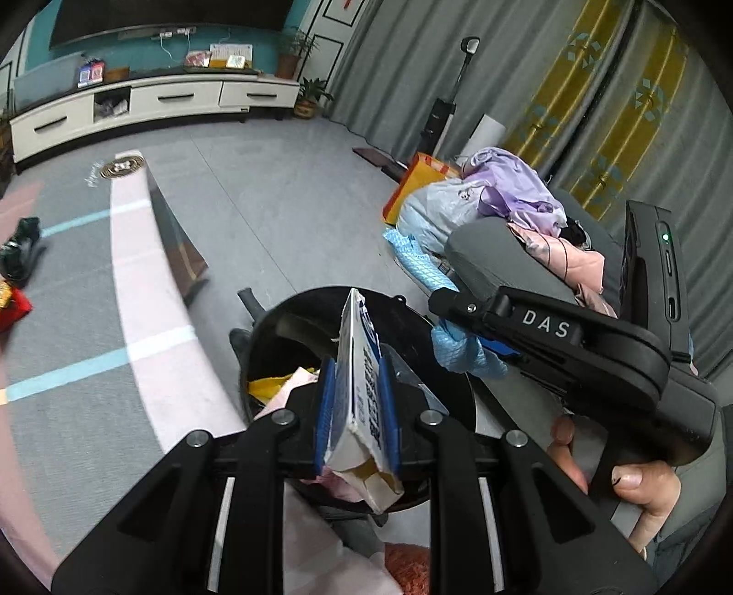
- distance from the white TV cabinet seen at 151,103 to the spot at pixel 377,371?
- 187.6 centimeters
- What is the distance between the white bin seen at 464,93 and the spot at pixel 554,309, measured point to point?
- This image doesn't seem to have a white bin in it.
- what is distance of the round black trash bin seen at 275,321 to the camera
- 24.1 centimeters
